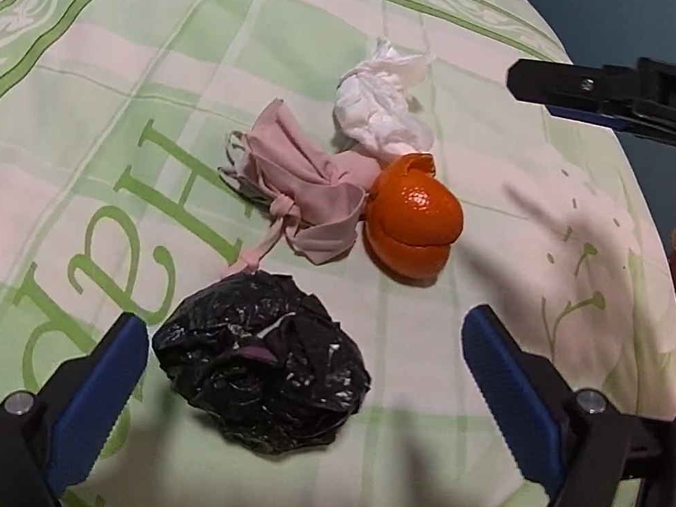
[request] Poking the orange peel so it drifts away from the pink face mask: left or right side, as the camera sees it?
[reply] Left
[request] If a robot mixed up left and right and fetched what it thought was the right one of the orange peel and the pink face mask in this image, which would it bring, the orange peel or the pink face mask?
[reply] The pink face mask
[request] In OpenGL-style texture coordinates with v = 0 at the bottom of the image, which has the smaller v, the orange peel or the crumpled white tissue?
[reply] The orange peel
